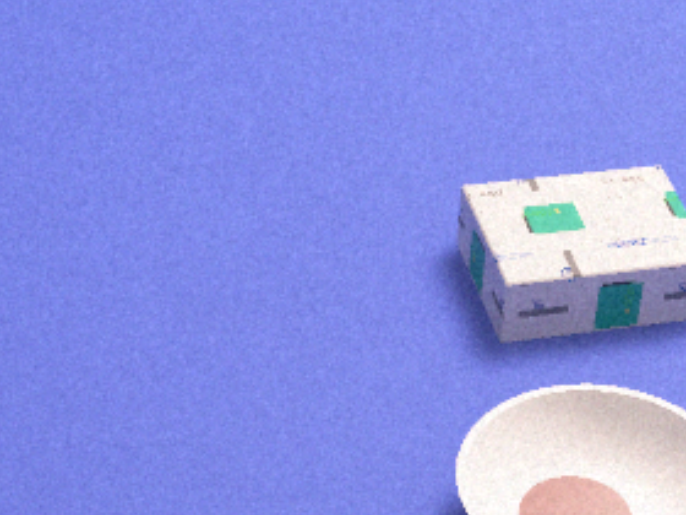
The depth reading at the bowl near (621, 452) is 0.812 meters.
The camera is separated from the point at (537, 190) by 0.901 meters.
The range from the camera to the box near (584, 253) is 0.870 meters.
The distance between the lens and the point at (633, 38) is 1.048 meters.
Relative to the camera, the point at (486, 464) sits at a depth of 0.793 meters.
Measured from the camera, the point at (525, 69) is 1.023 meters away.
